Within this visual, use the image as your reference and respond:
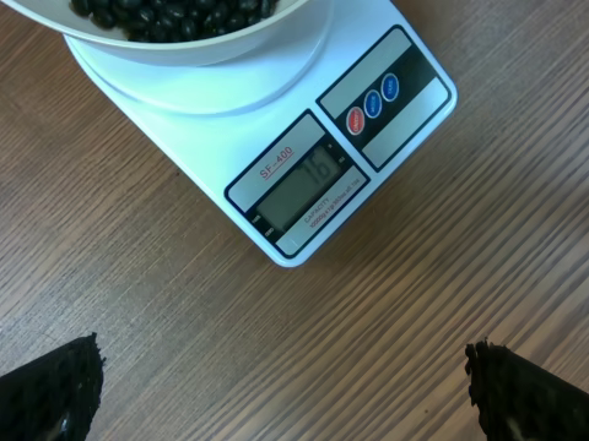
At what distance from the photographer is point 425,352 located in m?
0.261

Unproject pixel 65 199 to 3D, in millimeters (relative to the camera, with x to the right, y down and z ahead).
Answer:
(-132, -12, 228)

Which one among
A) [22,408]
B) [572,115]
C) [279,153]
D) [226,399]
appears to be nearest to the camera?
[22,408]

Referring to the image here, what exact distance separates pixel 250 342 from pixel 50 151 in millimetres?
162

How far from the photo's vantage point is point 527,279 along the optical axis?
0.269 meters

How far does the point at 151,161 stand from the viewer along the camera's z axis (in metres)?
0.234

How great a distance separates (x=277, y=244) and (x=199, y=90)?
0.092 m

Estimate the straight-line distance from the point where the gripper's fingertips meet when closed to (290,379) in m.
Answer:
0.168

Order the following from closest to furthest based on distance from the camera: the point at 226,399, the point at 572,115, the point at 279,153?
1. the point at 279,153
2. the point at 226,399
3. the point at 572,115

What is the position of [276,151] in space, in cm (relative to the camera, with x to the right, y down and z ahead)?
(-1.0, -3.8, 22.1)

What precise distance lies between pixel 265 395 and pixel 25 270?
0.160m

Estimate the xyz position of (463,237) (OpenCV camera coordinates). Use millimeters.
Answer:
(111, 11, 262)

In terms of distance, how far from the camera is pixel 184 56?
0.143 m

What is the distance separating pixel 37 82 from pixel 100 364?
0.651ft

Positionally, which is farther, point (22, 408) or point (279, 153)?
point (279, 153)

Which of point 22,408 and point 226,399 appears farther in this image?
point 226,399

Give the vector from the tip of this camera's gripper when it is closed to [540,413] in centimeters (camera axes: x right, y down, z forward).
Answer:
(4.7, 0.2, -2.1)

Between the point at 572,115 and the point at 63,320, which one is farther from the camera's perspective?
the point at 572,115

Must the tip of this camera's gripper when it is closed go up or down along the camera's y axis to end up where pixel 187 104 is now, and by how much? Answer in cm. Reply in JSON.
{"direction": "up", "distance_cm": 9.3}

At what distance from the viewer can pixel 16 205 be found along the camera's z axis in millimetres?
225

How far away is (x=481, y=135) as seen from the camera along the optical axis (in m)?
0.261

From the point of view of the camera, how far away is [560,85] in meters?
0.267

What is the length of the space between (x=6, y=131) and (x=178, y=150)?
102 mm

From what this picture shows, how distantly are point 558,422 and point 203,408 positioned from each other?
21.7cm

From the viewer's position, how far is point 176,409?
24.1 cm

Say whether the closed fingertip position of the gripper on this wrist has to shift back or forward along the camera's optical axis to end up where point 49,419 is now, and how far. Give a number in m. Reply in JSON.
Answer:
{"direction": "back", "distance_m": 0.018}

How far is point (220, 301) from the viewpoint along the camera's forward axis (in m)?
0.242
